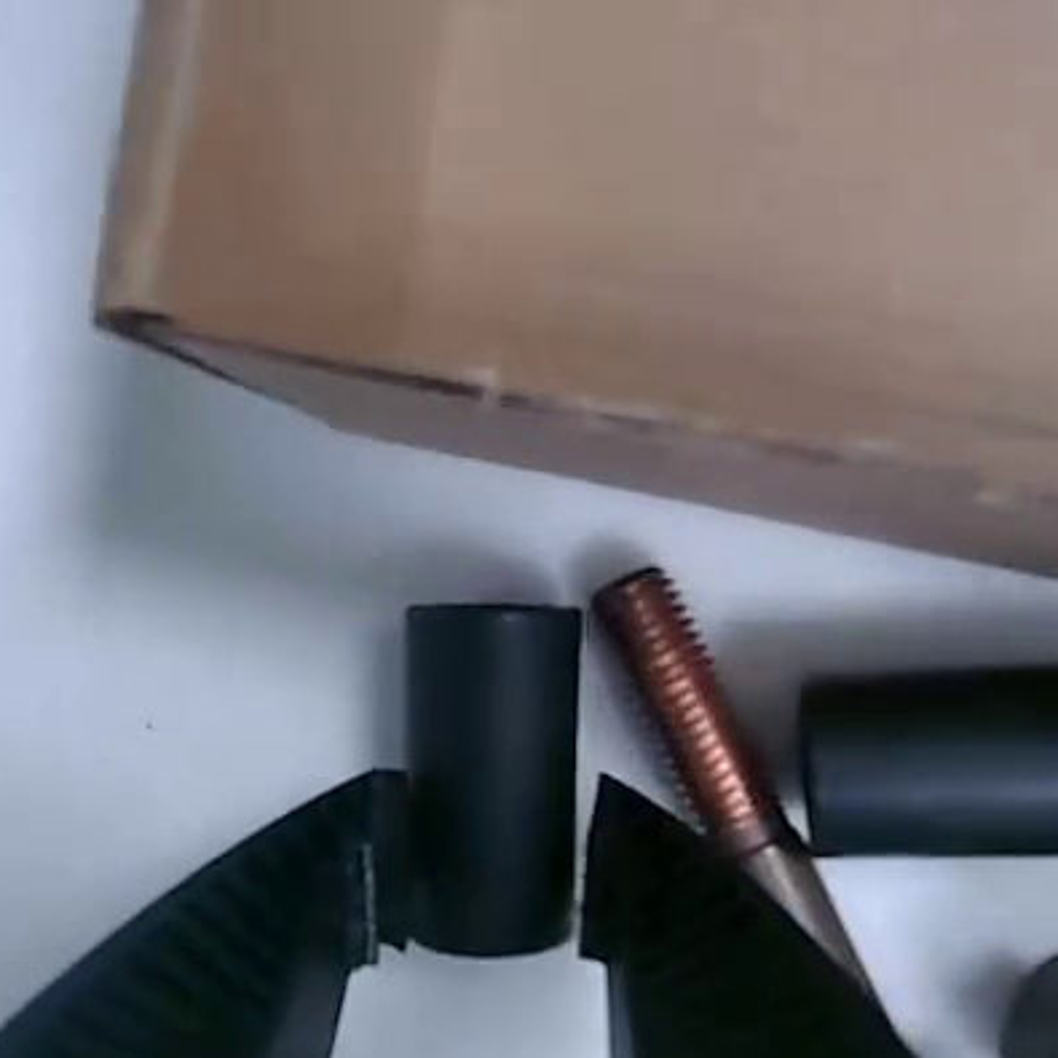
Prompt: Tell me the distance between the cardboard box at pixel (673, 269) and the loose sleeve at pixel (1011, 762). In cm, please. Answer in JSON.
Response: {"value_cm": 6.5}

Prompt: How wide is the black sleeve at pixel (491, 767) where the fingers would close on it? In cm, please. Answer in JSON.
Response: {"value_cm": 1.9}

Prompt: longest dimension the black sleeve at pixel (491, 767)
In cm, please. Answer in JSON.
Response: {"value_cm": 3.8}

